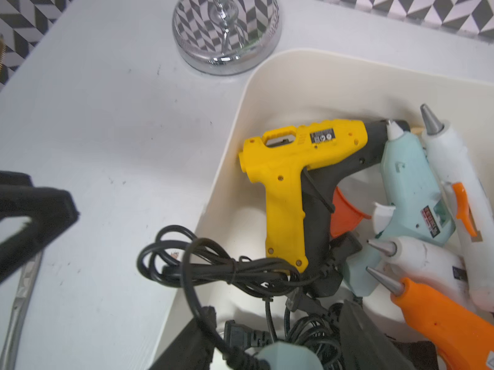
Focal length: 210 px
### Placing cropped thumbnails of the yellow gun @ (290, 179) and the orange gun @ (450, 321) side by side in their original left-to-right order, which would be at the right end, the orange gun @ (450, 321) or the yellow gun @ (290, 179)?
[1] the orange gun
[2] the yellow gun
1

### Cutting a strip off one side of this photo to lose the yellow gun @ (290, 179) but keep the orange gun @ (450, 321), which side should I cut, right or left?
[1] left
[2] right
1

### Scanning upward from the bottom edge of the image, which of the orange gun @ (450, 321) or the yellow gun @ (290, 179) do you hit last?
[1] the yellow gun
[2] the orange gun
1

